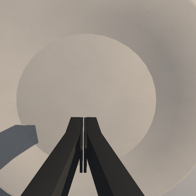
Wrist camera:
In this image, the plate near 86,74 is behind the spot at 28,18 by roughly 25 mm.
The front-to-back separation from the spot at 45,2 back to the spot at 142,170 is 55 mm.
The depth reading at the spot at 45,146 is 177 mm.
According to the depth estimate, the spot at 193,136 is 168 mm from the camera.
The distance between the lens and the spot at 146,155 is 183 mm.
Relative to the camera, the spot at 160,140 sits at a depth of 178 mm.
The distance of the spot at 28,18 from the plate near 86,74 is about 66 mm.
